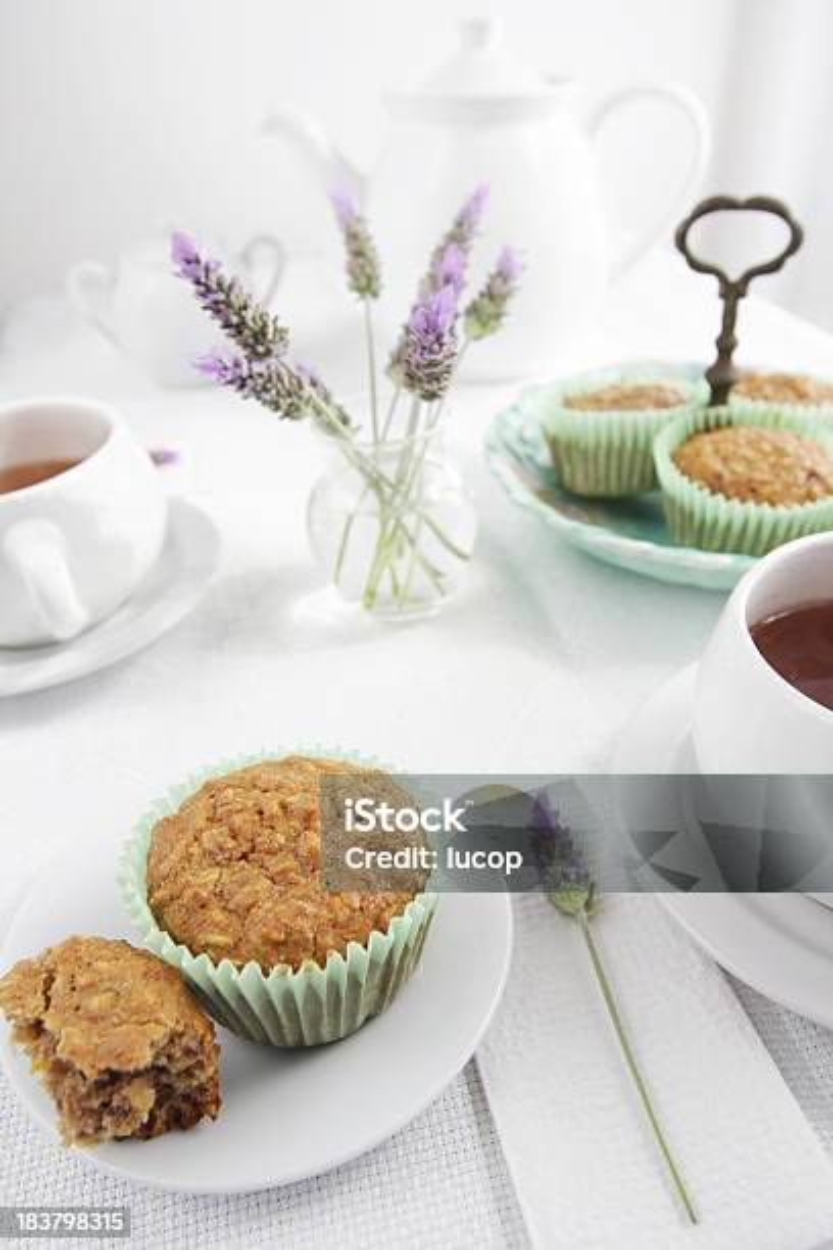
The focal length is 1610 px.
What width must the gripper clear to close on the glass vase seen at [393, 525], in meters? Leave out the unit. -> 0.062
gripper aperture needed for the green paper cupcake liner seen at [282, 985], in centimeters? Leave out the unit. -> 7.4
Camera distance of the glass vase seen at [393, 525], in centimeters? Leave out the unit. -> 55.6
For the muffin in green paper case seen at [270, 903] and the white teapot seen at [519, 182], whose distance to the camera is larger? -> white teapot
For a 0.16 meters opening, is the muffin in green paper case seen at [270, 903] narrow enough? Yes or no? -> Yes.
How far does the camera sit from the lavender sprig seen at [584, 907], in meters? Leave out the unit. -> 0.436
